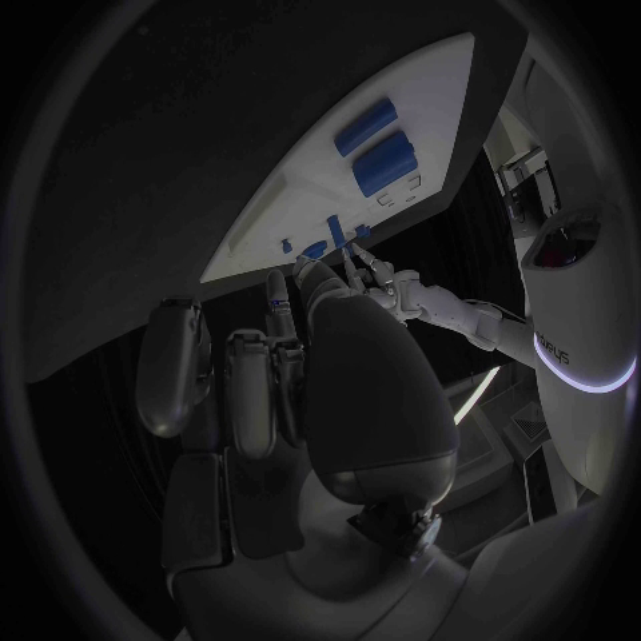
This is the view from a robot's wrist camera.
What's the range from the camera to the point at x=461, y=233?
102.4 cm
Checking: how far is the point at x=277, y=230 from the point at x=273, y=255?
8.4 cm
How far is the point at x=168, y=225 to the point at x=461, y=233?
158.0 cm
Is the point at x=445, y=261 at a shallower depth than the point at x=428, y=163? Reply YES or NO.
NO
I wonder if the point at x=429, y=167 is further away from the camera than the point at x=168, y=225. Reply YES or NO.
YES
